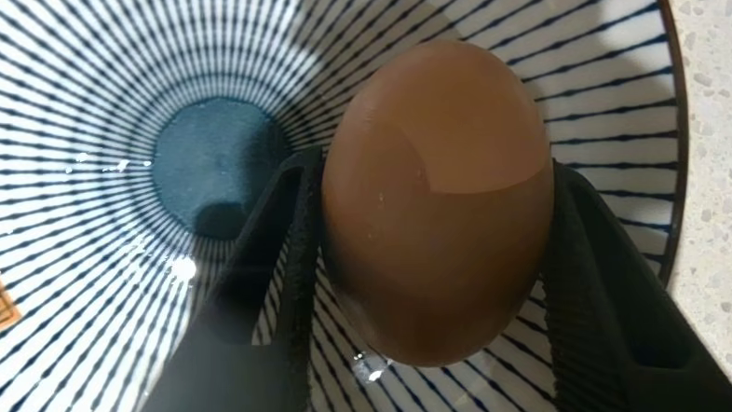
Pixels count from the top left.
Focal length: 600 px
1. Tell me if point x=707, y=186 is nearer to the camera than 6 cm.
no
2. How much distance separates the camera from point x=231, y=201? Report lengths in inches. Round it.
about 6 in
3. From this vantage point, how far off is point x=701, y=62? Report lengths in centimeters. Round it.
about 15 cm
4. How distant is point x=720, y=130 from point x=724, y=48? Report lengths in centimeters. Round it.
about 2 cm
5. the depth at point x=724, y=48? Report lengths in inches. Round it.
about 6 in
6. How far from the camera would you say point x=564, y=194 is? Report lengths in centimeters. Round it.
about 11 cm
